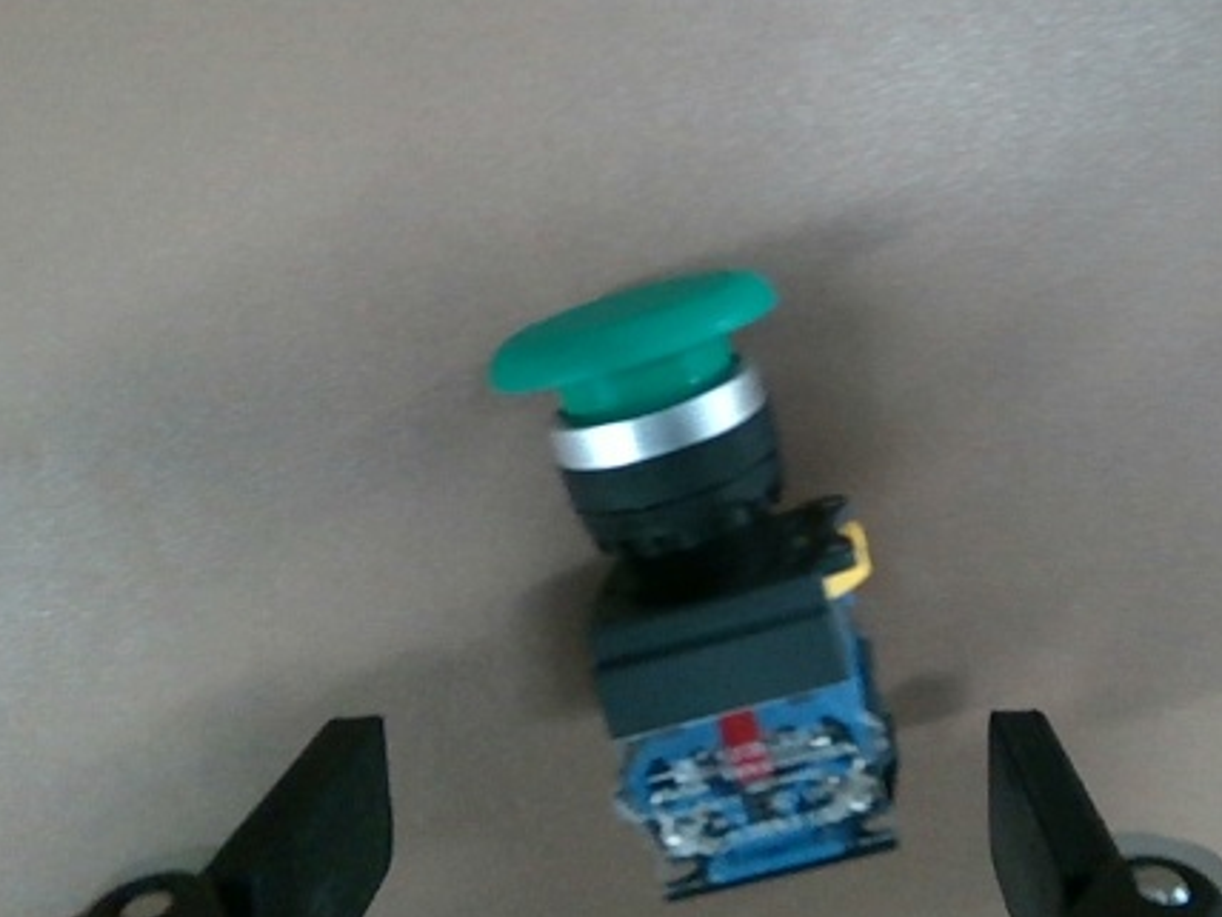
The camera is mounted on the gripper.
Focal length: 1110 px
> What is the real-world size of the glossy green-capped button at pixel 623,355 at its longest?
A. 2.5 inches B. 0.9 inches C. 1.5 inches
C.
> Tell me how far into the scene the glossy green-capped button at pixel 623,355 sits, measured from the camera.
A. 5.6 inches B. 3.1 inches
A.
